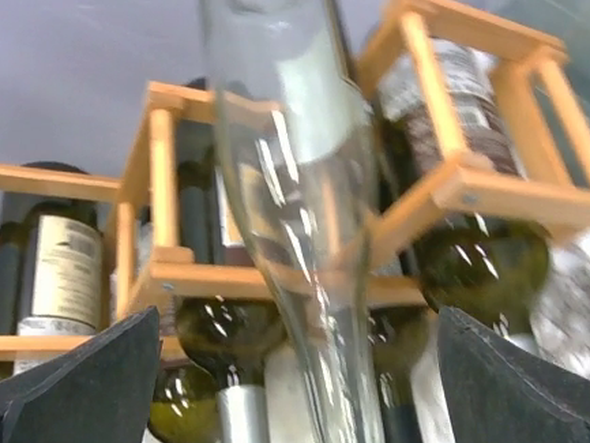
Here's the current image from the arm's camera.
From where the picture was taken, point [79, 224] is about 0.405 meters away.
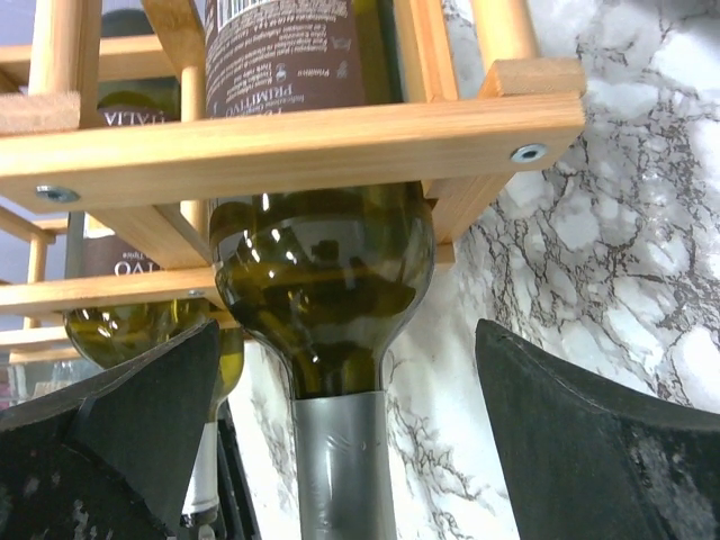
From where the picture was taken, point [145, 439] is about 0.098 meters away.
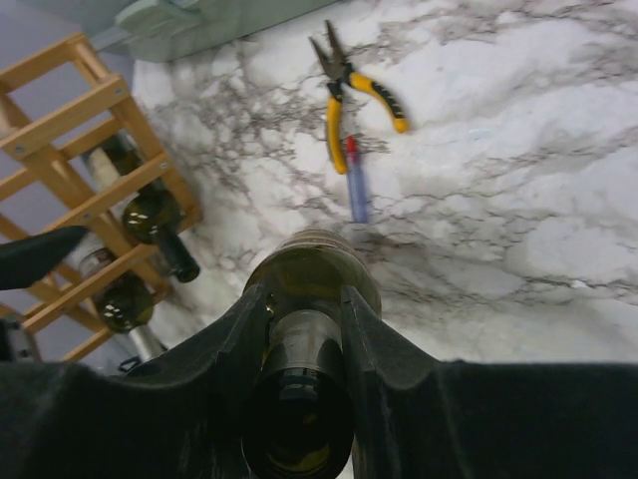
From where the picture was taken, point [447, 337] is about 0.340 meters away.
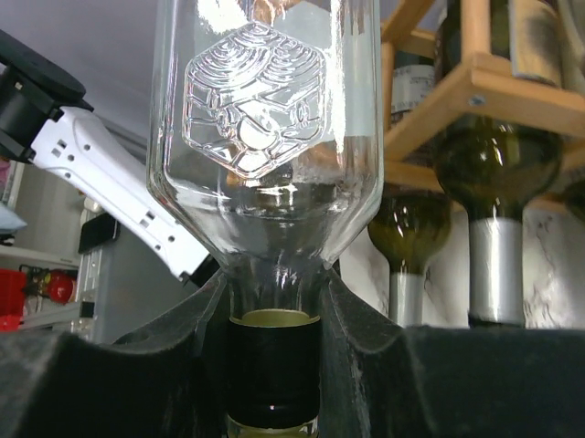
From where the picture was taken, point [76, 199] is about 2.240 meters away.
